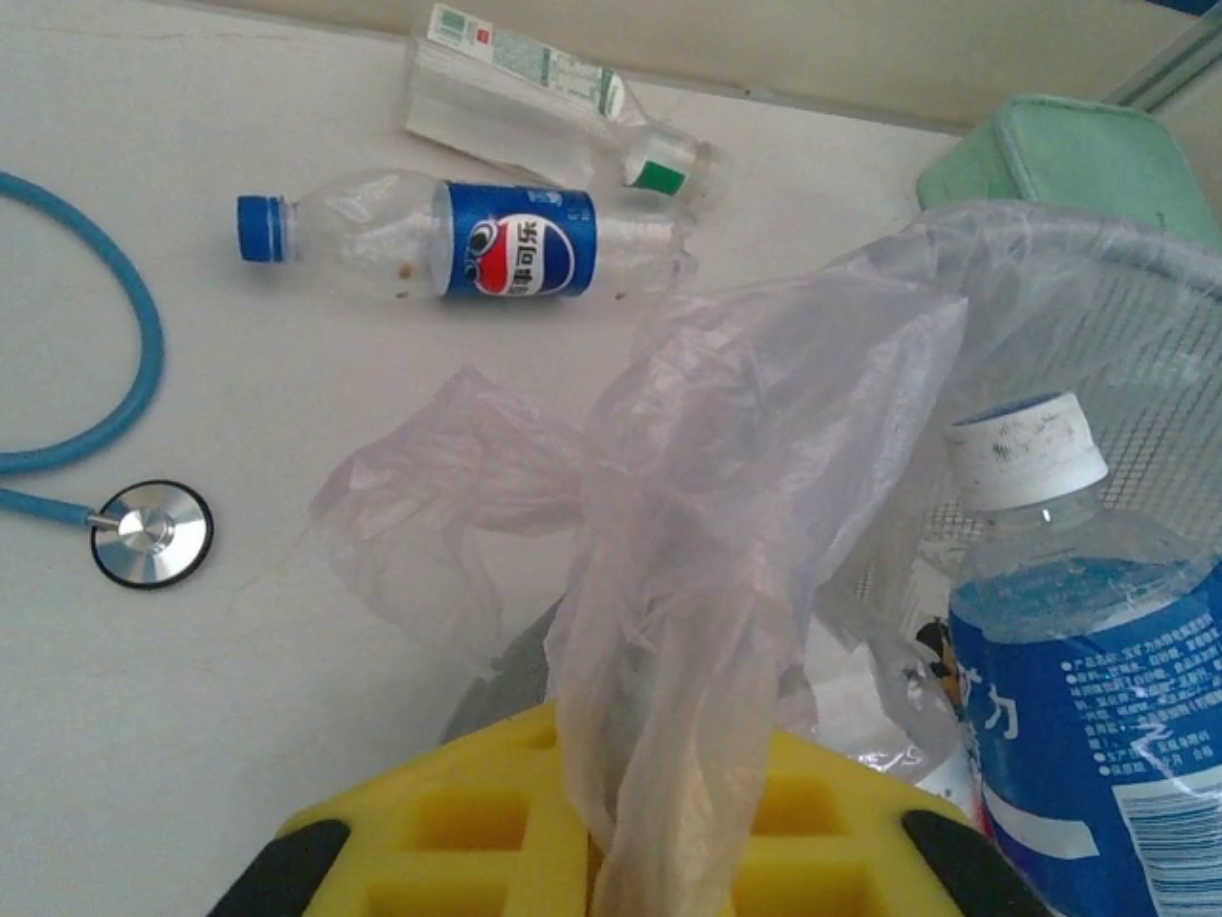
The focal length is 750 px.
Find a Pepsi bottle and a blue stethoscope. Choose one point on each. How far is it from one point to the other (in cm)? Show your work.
Pepsi bottle: at (396, 234), depth ≈ 35.5 cm
Blue stethoscope: at (149, 535), depth ≈ 31.0 cm
Difference across the image ≈ 16.5 cm
Depth difference = 35.5 - 31.0 = 4.5 cm
Straight-line distance = sqrt(difference across the image^2 + depth difference^2) = sqrt(16.5^2 + 4.5^2) = 17.1 cm
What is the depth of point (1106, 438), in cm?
15.9
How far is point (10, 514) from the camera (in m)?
0.30
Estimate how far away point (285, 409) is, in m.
0.35
